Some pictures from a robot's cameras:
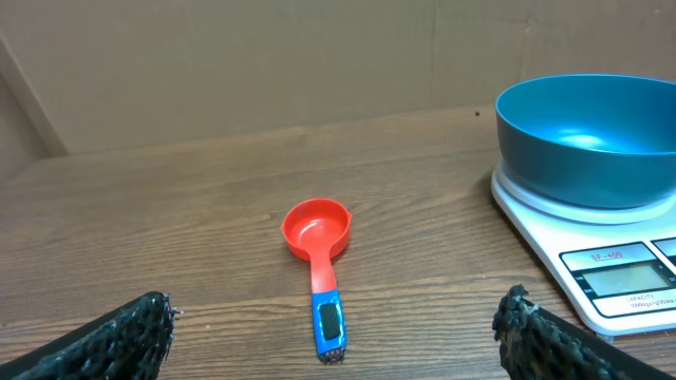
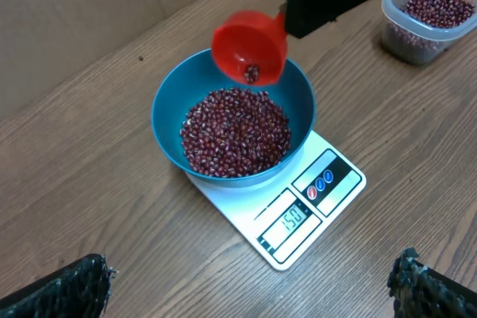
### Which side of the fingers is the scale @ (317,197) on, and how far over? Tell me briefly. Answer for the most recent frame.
73 millimetres right, more or less.

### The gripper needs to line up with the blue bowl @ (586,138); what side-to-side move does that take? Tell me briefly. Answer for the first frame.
My estimate is 259 millimetres right.

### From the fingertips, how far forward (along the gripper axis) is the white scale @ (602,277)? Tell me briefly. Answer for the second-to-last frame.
That'd be 125 millimetres.

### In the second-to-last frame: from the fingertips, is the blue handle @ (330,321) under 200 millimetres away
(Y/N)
Y

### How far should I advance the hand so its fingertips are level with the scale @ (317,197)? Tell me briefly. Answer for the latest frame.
222 millimetres from the fingertips.

